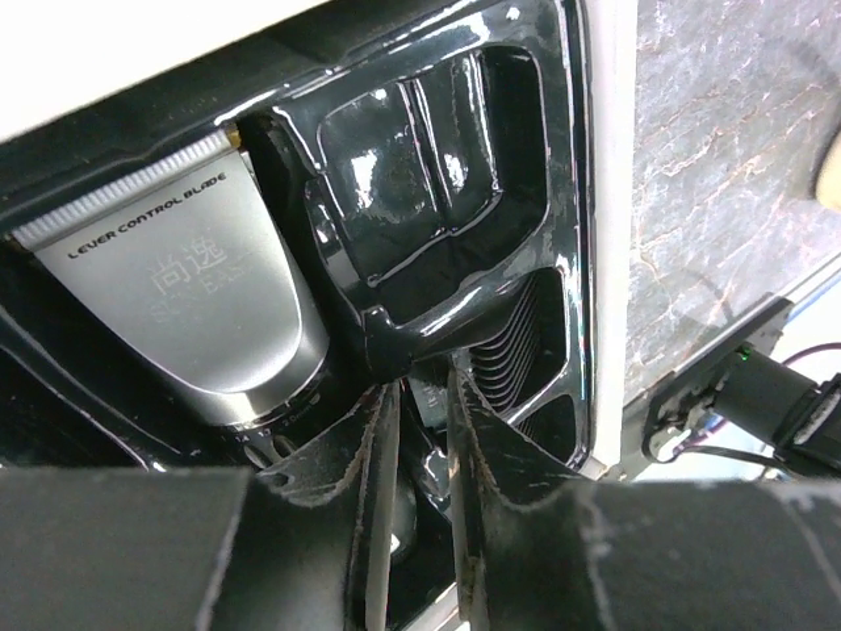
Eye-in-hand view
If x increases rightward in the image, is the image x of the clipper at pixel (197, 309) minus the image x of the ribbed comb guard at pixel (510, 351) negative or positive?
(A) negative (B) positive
A
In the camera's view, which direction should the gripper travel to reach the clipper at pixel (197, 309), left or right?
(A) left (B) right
A
